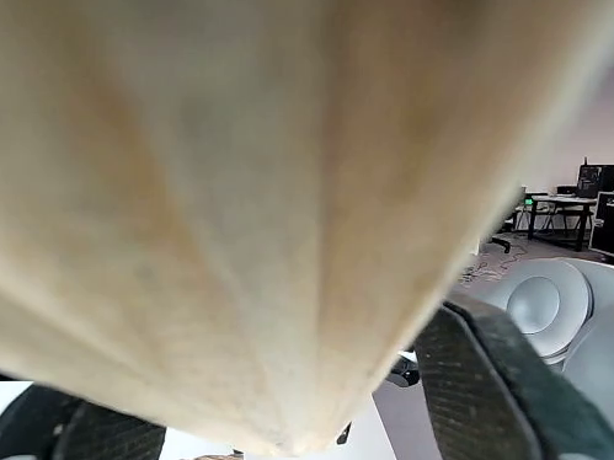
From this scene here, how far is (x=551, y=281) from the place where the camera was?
0.819 feet

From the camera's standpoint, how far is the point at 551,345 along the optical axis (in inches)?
9.08

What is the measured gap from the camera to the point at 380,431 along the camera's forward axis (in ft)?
1.736

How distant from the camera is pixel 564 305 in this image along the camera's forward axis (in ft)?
0.769

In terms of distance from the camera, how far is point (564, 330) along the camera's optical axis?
22.8 centimetres

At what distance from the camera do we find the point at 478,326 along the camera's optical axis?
0.061m

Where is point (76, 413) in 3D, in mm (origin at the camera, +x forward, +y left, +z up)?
(53, 35, -28)

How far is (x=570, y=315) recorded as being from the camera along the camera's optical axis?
9.00 inches

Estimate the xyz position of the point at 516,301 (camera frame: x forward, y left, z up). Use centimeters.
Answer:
(26.5, -14.5, -5.1)

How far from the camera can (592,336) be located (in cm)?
21.2

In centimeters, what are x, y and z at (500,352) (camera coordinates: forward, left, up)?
(5.8, -3.0, -1.9)

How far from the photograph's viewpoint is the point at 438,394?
0.243 ft
